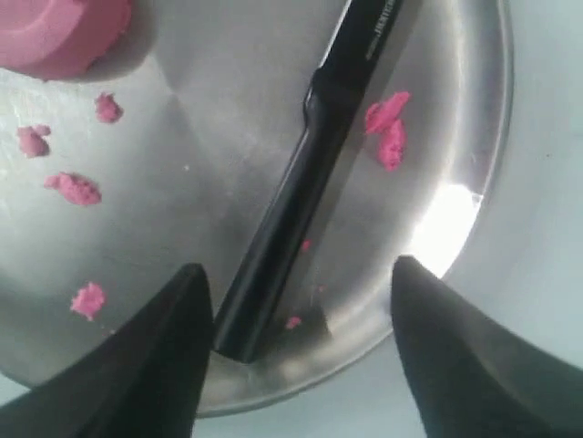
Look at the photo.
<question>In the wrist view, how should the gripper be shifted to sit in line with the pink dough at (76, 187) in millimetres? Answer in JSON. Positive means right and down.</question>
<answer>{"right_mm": -84, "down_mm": -13}</answer>
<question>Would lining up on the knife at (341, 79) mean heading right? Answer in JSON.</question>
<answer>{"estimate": true}</answer>
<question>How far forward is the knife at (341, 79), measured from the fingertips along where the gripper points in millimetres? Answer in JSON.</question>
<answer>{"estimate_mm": 75}</answer>
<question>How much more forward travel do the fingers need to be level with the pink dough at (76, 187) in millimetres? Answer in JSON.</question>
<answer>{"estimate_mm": 69}</answer>
